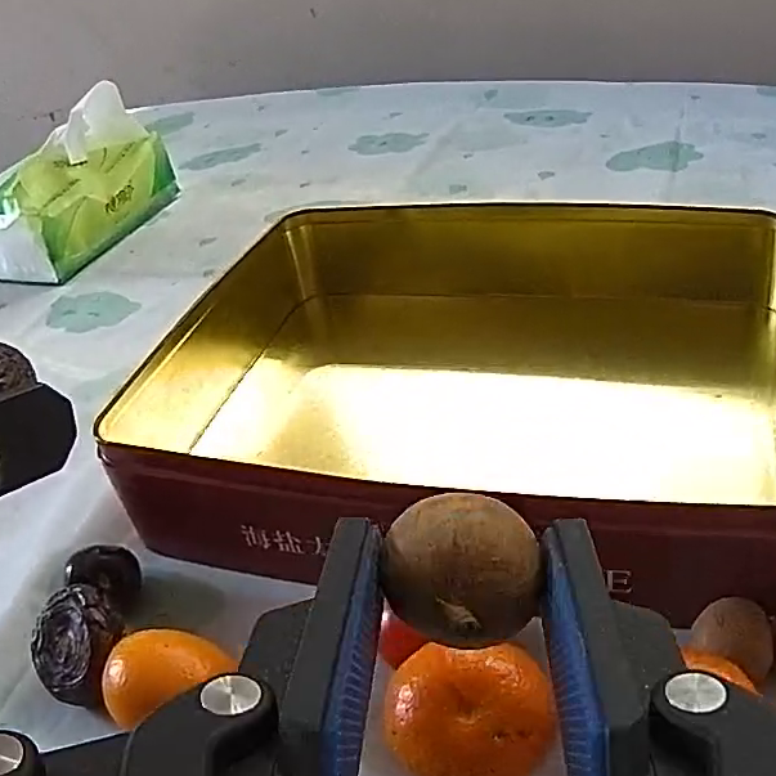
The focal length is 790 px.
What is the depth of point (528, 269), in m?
0.37
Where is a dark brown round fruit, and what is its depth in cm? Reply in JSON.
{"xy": [732, 632], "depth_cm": 18.9}
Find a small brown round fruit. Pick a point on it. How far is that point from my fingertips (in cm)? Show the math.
Where the fingertips would meet: pixel (467, 560), depth: about 12.9 cm
Small brown round fruit: pixel (461, 561), depth: about 11.0 cm
Forward = object depth - fingertip depth = 11.0 - 12.9 = -1.9 cm
Right of the fingertips: about -0.1 cm
Down from the fingertips: about -0.5 cm
Total distance = sqrt(forward^2 + right^2 + down^2) = sqrt((-1.9)^2 + (-0.1)^2 + (-0.5)^2) = 2.0 cm
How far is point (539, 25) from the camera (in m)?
0.76
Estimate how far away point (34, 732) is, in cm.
20.3
